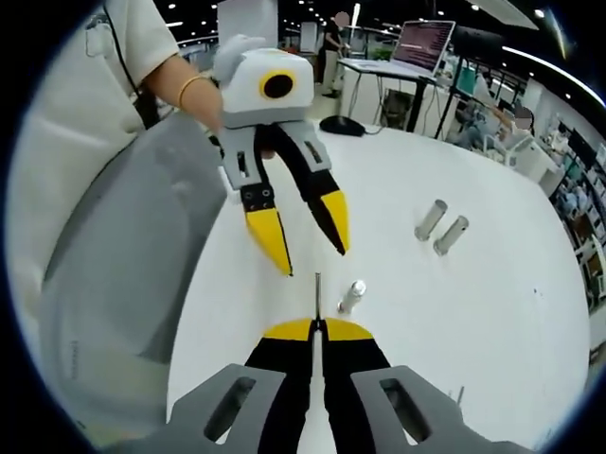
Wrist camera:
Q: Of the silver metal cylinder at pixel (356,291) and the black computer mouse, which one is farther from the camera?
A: the black computer mouse
